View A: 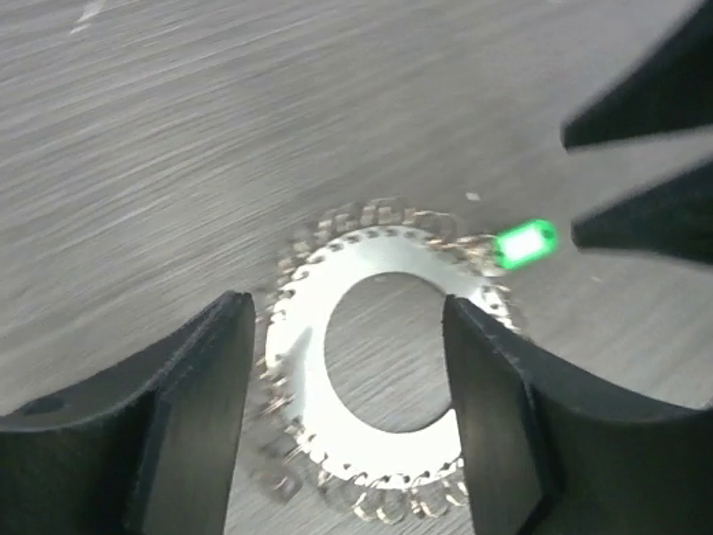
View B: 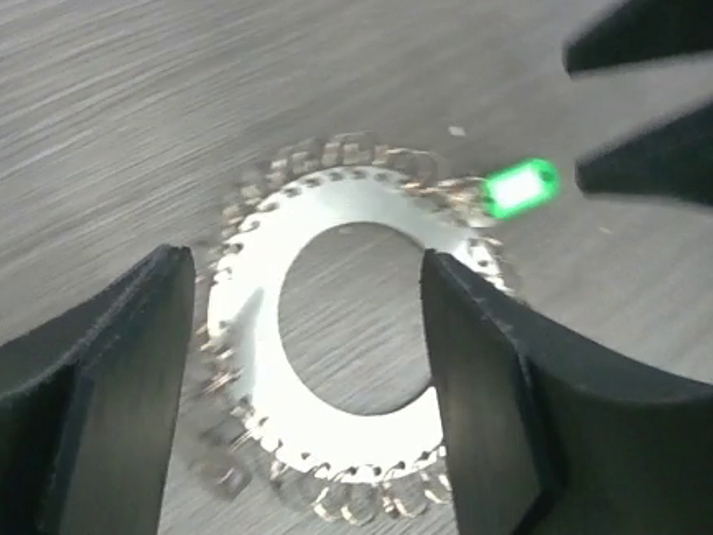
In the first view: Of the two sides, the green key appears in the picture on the right.
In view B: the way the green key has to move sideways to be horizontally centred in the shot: left.
